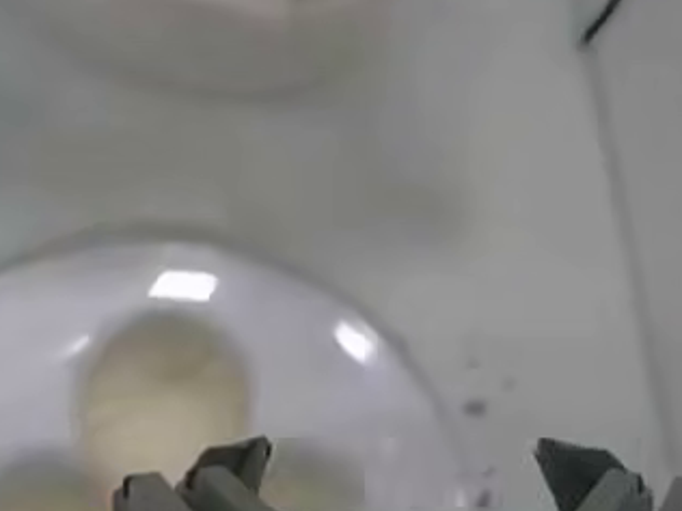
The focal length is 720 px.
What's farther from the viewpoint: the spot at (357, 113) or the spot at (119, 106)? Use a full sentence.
Between the spot at (119, 106) and the spot at (357, 113), the one that lies farther from the camera is the spot at (357, 113).
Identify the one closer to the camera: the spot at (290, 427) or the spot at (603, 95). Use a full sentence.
Of the spot at (290, 427) and the spot at (603, 95), nearest the camera position is the spot at (290, 427).
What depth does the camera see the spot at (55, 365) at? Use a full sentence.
The distance from the camera to the spot at (55, 365) is 33 cm.
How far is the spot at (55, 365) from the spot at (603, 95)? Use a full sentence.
distance from the spot at (55, 365) to the spot at (603, 95) is roughly 45 cm
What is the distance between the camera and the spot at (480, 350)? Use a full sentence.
From where the picture was taken, the spot at (480, 350) is about 44 cm away.
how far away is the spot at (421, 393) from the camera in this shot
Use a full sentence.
The estimated depth of the spot at (421, 393) from the camera is 38 cm.
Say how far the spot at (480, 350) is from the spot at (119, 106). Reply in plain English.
Straight-line distance, the spot at (480, 350) to the spot at (119, 106): 25 cm.
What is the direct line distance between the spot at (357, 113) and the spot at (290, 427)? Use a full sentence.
The spot at (357, 113) and the spot at (290, 427) are 21 cm apart.
